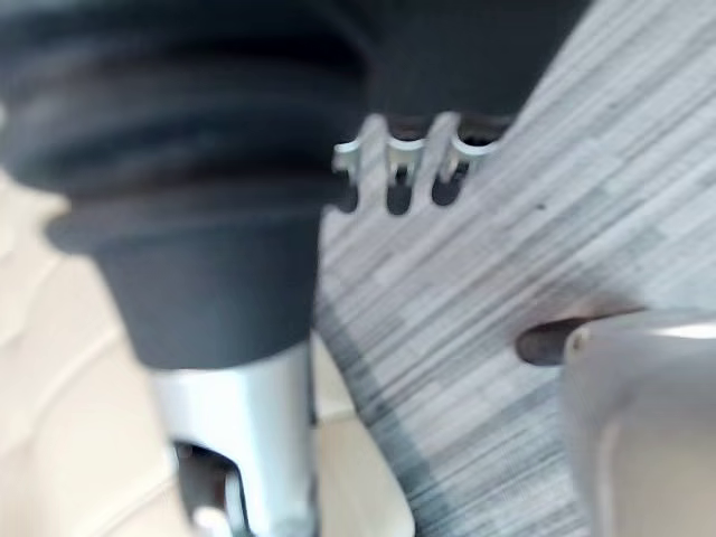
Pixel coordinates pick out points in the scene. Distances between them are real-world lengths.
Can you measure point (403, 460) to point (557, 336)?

Point (557, 336) lies at a distance from point (403, 460) of about 0.316 meters.

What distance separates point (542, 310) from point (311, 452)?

Taking depth into account, point (542, 310) and point (311, 452) are 0.525 meters apart.

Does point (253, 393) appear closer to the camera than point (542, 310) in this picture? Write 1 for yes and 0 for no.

1

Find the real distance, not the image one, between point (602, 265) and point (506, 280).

The distance separating point (602, 265) and point (506, 280) is roughly 0.126 meters.

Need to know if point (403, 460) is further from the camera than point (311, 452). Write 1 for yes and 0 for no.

1

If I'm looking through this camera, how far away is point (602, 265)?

As far as I can tell, point (602, 265) is 0.481 meters from the camera.

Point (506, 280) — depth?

The estimated depth of point (506, 280) from the camera is 0.539 meters.

